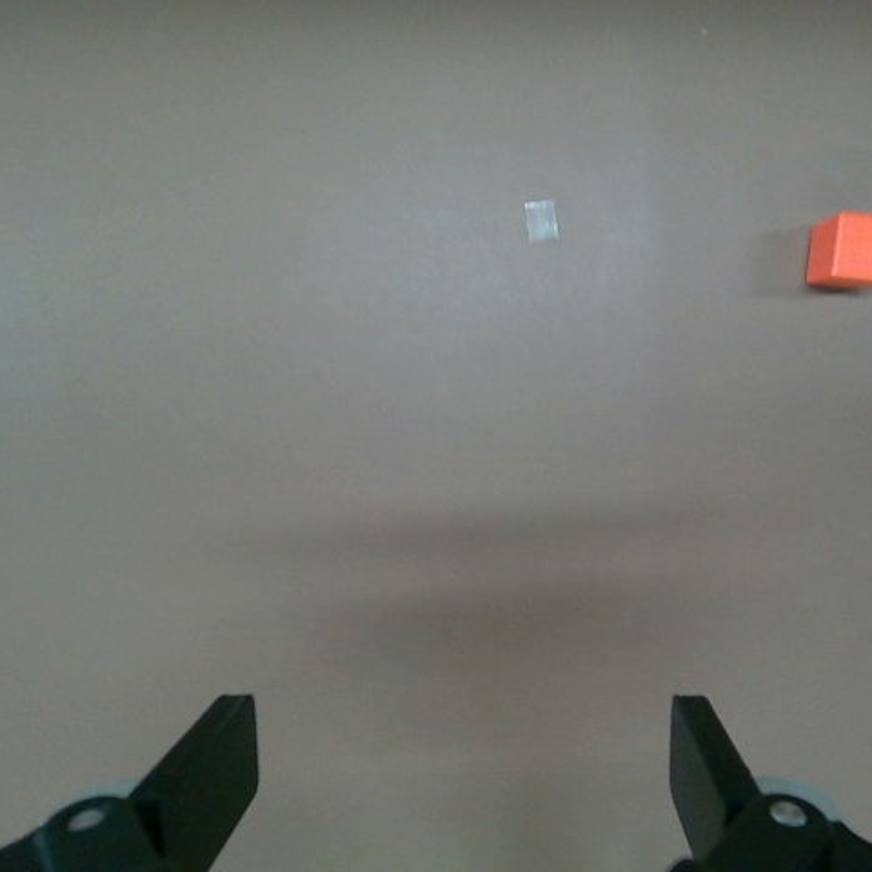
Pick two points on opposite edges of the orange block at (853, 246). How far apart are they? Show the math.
True size: about 5.9 cm
Edges: (849, 290), (857, 212)
Size in the image = sqrt((857 - 849)^2 + (290 - 212)^2) = 78 px
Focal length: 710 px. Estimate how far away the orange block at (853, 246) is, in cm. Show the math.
Distance from the camera = focal length * true size / size in the image = 710 * 5.9 / 78 = 53.7 cm
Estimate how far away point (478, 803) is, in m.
0.636
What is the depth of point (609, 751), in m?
0.632
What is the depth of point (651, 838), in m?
0.643
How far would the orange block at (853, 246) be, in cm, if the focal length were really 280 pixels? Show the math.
Distance from the camera = focal length * true size / size in the image = 280 * 5.9 / 78 = 21.2 cm
